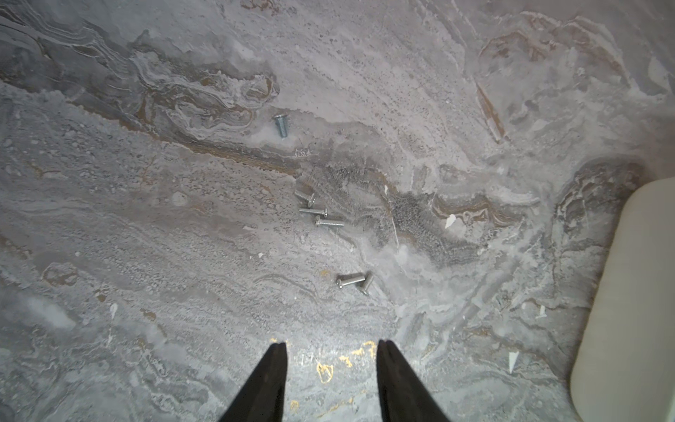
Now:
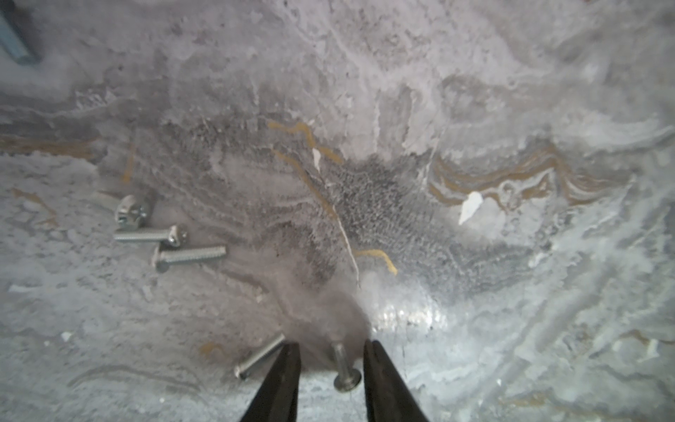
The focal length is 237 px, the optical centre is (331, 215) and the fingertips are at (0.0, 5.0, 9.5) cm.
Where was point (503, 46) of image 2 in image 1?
[464, 155]
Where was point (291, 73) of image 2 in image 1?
[380, 154]
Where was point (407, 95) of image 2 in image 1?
[425, 169]
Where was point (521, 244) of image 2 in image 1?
[473, 242]
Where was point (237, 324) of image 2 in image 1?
[339, 261]
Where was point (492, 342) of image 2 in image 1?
[460, 293]
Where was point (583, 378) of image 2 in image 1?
[507, 323]
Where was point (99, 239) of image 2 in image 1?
[288, 210]
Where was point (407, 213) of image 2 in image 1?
[422, 219]
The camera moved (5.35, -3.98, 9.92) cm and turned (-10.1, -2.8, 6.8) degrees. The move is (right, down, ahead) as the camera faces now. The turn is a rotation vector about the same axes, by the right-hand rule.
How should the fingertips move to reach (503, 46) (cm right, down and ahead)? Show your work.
In image 1: (464, 155)
Lens distortion: small
Corrected for the turn = (464, 155) rotated by (10.1, 2.8, -6.8) degrees = (478, 87)
Shift in y = 87 - 46 = 41 px
Pixels from centre = 87 - 215 = -128 px
Depth = (focal length × move down - pixels from centre × move ahead) / shift = (237 × (-3.98) - (-128) × 9.92) / 41 = (-943.26 - (-1269.76)) / 41 = 326.5 / 41 = 8.0 cm
Right of the camera ≈ 5.8 cm
Down from the camera ≈ -5.3 cm
From the fingertips = (right, down, depth) - fingertips = (5.8, -5.3, 8.0) - (0.0, 5.0, 9.5) = (5.8, -10.3, -1.5) cm
Between the fingers? no
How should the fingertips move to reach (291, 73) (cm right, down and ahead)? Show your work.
In image 1: (380, 154)
Lens distortion: small
Corrected for the turn = (380, 154) rotated by (10.1, 2.8, -6.8) degrees = (385, 99)
Shift in x = 385 - 291 = 94 px
Pixels from centre = 385 - 331 = 54 px
Depth = (focal length × move right - pixels from centre × move ahead) / shift = (237 × 5.35 - 54 × 9.92) / 94 = (1267.95 - 535.68) / 94 = 732.27 / 94 = 7.8 cm
Right of the camera ≈ -1.3 cm
Down from the camera ≈ -4.4 cm
From the fingertips = (right, down, depth) - fingertips = (-1.3, -4.4, 7.8) - (0.0, 5.0, 9.5) = (-1.3, -9.4, -1.7) cm
Between the fingers? no
